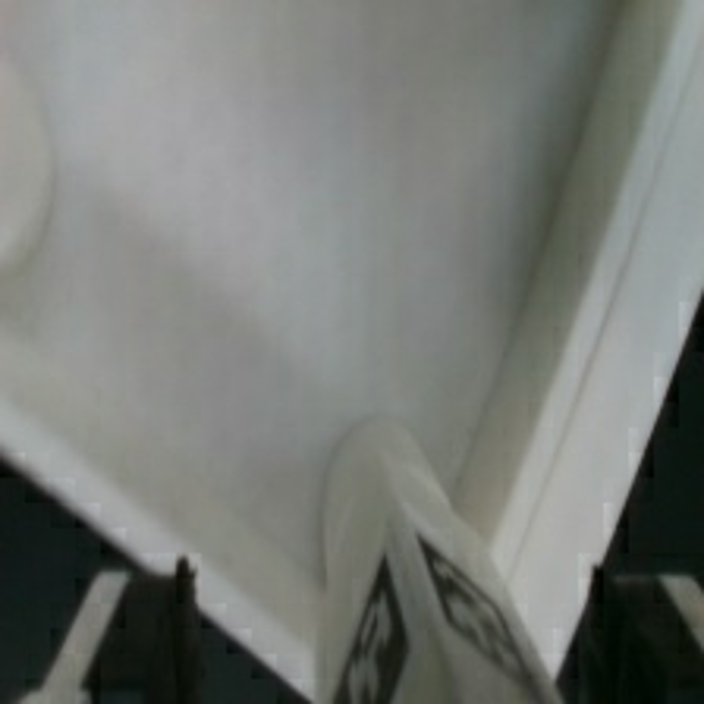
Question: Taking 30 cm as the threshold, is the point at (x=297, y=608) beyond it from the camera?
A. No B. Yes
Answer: A. No

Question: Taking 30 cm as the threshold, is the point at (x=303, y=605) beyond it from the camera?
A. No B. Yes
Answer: A. No

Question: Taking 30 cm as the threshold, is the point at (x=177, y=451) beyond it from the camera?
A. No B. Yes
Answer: A. No

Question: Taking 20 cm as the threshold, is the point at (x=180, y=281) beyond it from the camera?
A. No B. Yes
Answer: A. No

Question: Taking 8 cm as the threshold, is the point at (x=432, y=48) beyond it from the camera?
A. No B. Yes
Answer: B. Yes

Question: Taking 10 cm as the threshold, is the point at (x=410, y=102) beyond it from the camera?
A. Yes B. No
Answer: A. Yes

